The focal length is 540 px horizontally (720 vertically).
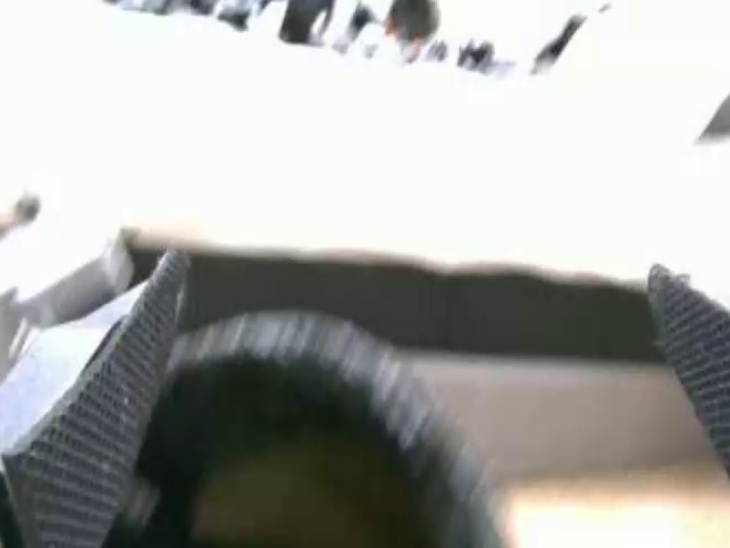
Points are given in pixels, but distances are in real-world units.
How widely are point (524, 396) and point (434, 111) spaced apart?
41.9 centimetres

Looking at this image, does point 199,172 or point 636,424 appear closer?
point 199,172

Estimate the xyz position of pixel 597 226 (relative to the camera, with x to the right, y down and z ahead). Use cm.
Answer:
(40.4, -6.1, 92.8)

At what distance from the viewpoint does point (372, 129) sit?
83.5 centimetres

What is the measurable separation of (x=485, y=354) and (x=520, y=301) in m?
0.092

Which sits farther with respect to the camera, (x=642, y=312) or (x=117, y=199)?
(x=642, y=312)

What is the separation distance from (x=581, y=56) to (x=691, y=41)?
209 millimetres

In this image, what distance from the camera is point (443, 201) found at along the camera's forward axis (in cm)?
86.3

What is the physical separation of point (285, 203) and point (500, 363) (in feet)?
1.400

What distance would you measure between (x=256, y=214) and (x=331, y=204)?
112mm

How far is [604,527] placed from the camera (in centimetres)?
94.7

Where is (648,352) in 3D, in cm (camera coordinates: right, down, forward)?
(54.2, 11.3, 101.2)

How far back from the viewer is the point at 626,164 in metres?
0.905

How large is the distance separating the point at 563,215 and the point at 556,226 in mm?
18

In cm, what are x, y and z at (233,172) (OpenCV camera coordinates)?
(-19.1, -11.0, 80.2)

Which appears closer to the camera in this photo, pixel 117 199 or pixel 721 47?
pixel 117 199

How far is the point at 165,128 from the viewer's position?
77.6 cm

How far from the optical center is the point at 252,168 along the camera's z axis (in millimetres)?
806

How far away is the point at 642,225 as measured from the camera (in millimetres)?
948

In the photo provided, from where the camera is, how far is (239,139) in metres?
0.795

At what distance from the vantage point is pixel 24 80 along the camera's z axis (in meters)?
0.736
